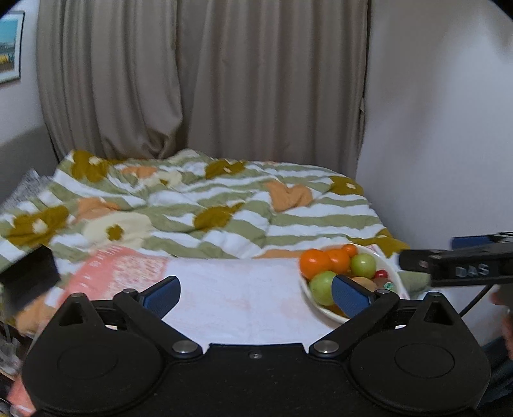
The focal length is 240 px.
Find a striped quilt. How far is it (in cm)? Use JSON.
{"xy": [189, 204], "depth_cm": 94.5}
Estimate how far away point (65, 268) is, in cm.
63.5
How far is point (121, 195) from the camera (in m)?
0.950
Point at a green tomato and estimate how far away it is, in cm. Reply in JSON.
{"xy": [319, 285], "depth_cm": 34.1}
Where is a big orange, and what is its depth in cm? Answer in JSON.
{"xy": [314, 261], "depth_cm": 38.5}
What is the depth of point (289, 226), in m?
0.912
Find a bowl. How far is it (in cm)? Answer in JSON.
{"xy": [382, 262], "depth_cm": 44.1}
